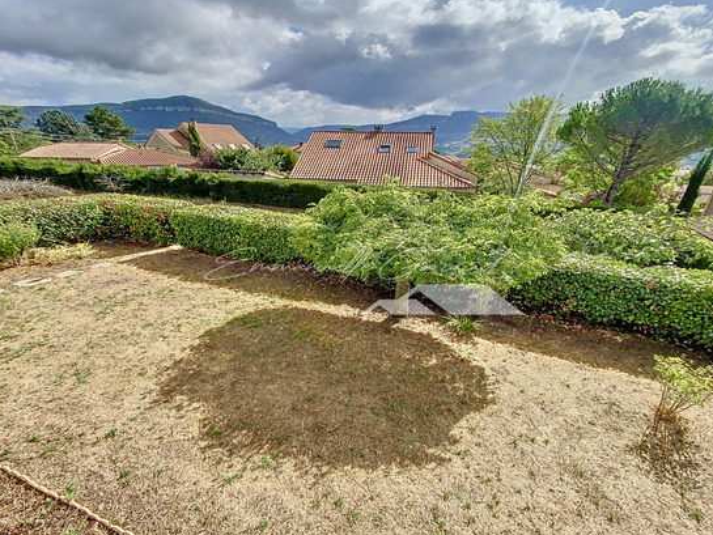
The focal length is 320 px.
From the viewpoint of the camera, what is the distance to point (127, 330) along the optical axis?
202 inches

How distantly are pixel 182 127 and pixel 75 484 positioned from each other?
169 feet

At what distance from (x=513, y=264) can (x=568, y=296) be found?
208 cm

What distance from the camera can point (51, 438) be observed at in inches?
124

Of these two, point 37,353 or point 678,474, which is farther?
point 37,353

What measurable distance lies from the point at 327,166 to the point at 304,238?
1636 centimetres

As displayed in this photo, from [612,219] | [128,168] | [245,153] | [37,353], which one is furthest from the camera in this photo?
[245,153]

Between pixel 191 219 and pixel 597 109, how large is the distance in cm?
1746

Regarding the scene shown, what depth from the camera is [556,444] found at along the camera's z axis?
3331 mm

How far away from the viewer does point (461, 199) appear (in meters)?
6.67

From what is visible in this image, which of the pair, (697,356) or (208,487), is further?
(697,356)

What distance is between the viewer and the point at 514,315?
6133 mm

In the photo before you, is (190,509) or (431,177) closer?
(190,509)

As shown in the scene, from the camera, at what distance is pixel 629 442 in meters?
3.35

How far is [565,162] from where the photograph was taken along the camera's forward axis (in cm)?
1882

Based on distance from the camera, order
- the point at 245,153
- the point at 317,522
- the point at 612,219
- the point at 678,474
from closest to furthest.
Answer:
1. the point at 317,522
2. the point at 678,474
3. the point at 612,219
4. the point at 245,153

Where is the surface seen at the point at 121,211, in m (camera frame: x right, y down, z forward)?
(-7.24, -1.72, 9.73)

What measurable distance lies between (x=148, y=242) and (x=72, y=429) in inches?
314

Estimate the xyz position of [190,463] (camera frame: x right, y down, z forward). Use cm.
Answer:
(-159, 188, 300)

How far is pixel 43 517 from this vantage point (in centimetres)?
246

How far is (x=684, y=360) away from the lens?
4.80m

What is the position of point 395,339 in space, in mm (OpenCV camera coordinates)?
(646, 1191, 5209)

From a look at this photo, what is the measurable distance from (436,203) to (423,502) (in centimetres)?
487
